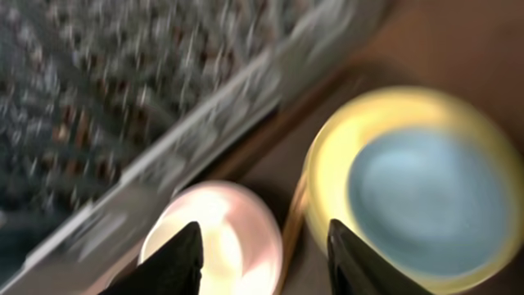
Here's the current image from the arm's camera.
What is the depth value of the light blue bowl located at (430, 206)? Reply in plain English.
I'd say 9.7 in.
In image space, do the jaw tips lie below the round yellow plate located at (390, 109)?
Yes.
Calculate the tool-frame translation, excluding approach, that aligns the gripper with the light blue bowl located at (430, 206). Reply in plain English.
Move the gripper 6.3 in right and 3.2 in down.
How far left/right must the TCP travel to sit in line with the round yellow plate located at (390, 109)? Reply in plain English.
About 5.2 in right, I think.
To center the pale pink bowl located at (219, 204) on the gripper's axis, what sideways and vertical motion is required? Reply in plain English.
The sideways and vertical offset from the gripper's axis to the pale pink bowl located at (219, 204) is 1.5 in left and 3.3 in down.
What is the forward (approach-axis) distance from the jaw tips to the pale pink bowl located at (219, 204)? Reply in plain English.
That'd be 5.3 in.
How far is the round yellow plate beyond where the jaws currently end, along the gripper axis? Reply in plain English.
Around 7.6 in forward.
